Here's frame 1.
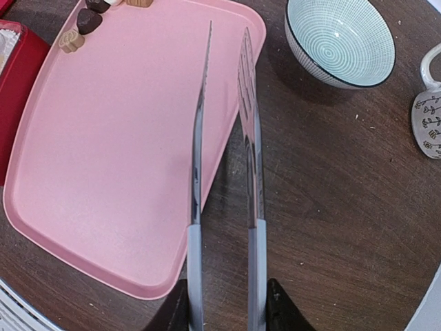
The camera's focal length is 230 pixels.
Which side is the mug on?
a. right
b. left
a
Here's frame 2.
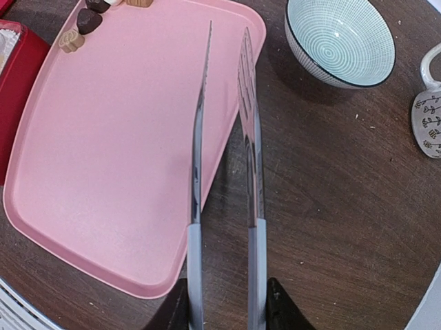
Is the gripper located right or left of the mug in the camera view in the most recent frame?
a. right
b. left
b
